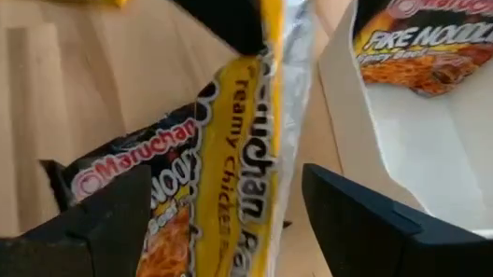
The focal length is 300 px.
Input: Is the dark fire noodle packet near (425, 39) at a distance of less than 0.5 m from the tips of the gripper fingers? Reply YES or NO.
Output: YES
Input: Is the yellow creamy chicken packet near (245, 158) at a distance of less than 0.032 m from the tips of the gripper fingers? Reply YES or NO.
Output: YES
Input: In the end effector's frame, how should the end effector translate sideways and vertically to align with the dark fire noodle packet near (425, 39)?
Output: 0.171 m right, then 0.034 m up
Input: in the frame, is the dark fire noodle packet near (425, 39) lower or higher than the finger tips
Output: higher
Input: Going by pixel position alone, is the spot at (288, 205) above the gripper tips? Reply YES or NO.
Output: NO
